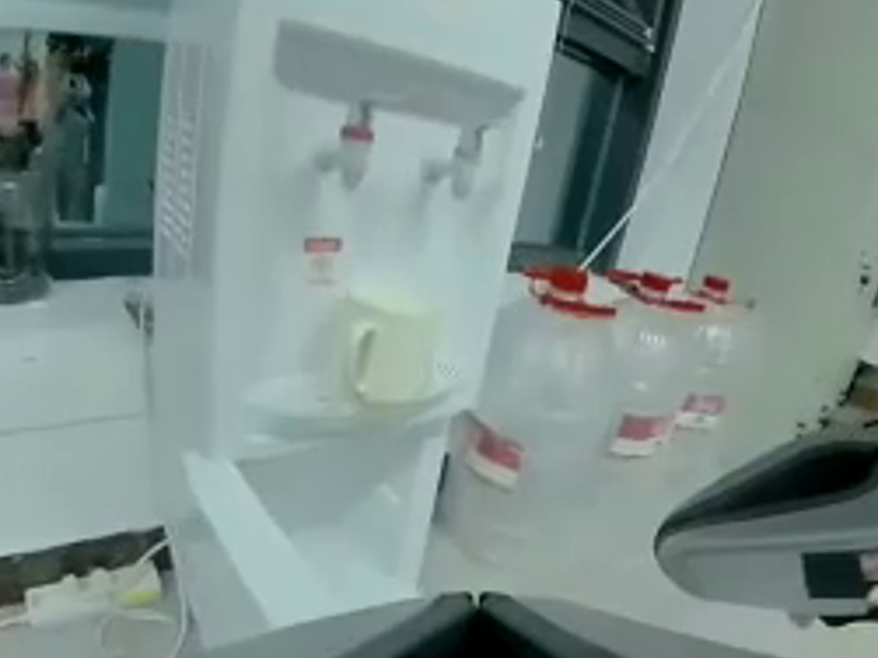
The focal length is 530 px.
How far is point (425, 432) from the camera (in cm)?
62.2
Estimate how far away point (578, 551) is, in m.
0.98
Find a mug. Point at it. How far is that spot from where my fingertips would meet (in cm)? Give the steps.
Where the fingertips would meet: at (506, 572), depth ≈ 11.0 cm
Mug: at (386, 334), depth ≈ 41.4 cm
Ahead = object depth − fingertip depth = 41.4 − 11.0 = 30.4 cm
Right of the fingertips ≈ -7.4 cm
Down from the fingertips ≈ -4.9 cm
Distance = √(ahead² + right² + down²) = √(30.4² + (-7.4)² + (-4.9)²) = 31.7 cm
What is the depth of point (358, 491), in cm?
67.7
